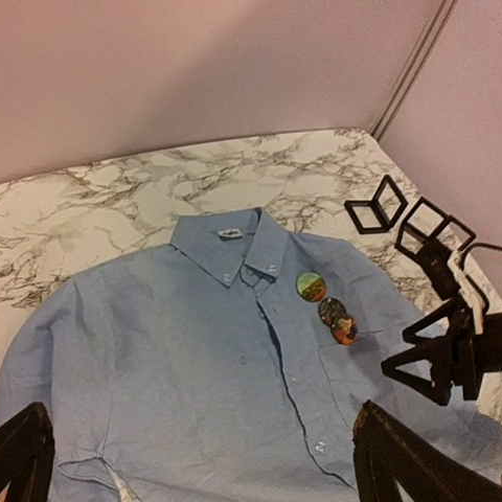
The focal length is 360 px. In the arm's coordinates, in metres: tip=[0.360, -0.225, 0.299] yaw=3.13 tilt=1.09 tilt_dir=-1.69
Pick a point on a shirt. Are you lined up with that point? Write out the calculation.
Shirt: pixel (180, 363)
Spot straight below the gripper: (147, 461)
Offset right in the picture: about 0.030 m
Offset up in the picture: about 0.109 m
Picture right, in the arm's axes = (cos(yaw), sin(yaw)) = (cos(3.13), sin(3.13)) = (-1.000, 0.012)
Picture up, in the arm's axes = (-sin(yaw), cos(yaw)) = (-0.012, -1.000)
Move = offset right * picture right + offset up * picture up = 0.030 * (-1.000, 0.012) + 0.109 * (-0.012, -1.000) = (-0.031, -0.109) m
Target = tip + move = (0.360, -0.225) + (-0.031, -0.109) = (0.329, -0.334) m
Length of the move = sqrt((-0.031)^2 + (-0.109)^2) = 0.113 m
Lined up (within 0.02 m)? 0.113 >= 0.02, so no
